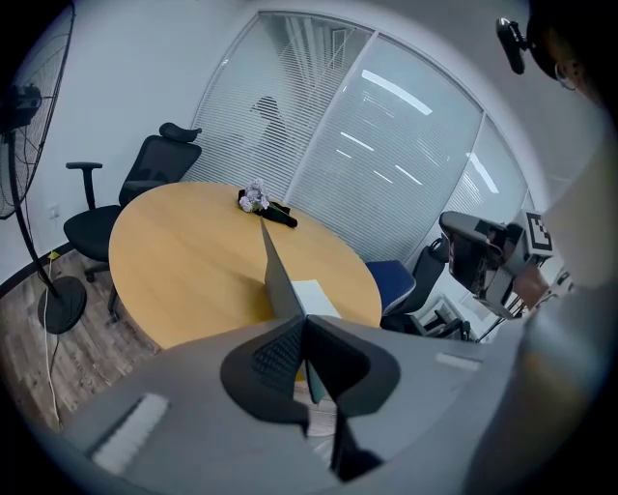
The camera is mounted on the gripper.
| spatial distance the surface at <341, 187> to the surface at <309, 227> | 407 millimetres |
| the surface at <224, 197> observed depth | 603 millimetres |
| viewer distance to the surface at <362, 160> | 863 millimetres |
| distance the surface at <266, 205> to the surface at <232, 120> | 919 millimetres |
| the surface at <316, 127> distance to camera | 810 millimetres |
| farther target (the surface at <309, 227>, the surface at <266, 205>) | the surface at <309, 227> |
